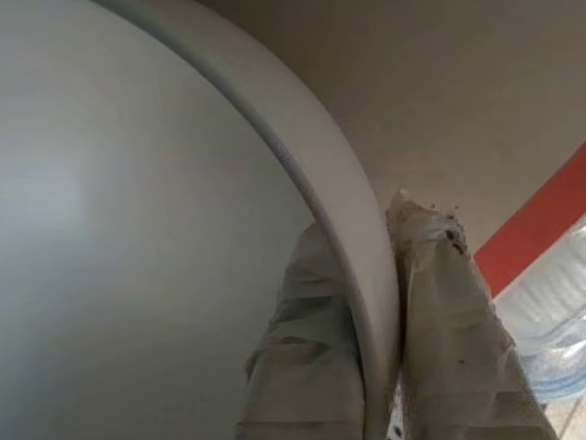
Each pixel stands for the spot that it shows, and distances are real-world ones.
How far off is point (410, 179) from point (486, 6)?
0.039 m

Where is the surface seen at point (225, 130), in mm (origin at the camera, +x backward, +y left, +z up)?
(-140, 14, 18)

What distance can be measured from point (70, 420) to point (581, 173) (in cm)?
12.7

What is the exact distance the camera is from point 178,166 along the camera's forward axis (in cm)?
15.0

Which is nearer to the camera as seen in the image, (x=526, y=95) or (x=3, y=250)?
(x=526, y=95)

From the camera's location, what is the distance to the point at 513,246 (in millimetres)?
138

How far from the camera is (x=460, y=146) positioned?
0.477ft

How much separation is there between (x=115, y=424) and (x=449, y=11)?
0.121m

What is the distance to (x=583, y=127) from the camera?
0.130 m

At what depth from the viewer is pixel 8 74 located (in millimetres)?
137

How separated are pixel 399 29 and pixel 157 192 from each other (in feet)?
0.211

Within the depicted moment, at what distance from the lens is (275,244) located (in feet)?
0.479

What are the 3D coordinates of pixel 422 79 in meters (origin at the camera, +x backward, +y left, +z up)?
(-0.146, -0.028, 0.030)

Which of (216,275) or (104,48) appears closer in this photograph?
(104,48)

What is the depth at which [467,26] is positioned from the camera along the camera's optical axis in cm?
13.9

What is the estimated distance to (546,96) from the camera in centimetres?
13.4

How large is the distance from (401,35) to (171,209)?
64mm

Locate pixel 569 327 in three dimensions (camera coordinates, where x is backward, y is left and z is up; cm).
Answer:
(-33.4, -14.0, -5.5)

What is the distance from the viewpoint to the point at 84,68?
5.40 inches

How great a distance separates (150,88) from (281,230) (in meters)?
0.039
